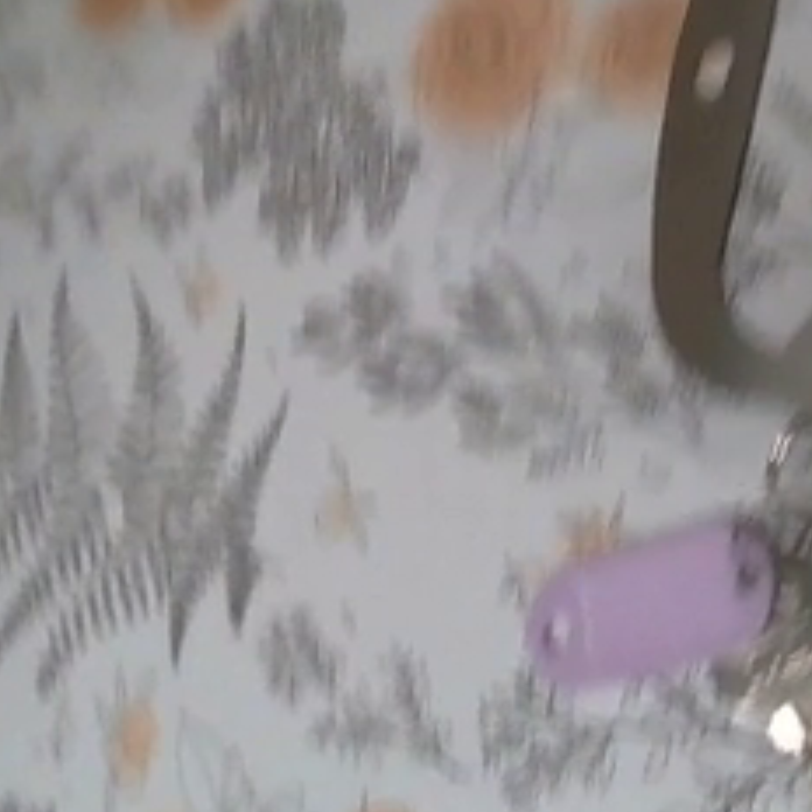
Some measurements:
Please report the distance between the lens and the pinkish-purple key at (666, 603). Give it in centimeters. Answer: 23.0 centimeters
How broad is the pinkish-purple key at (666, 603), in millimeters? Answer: 22 millimeters
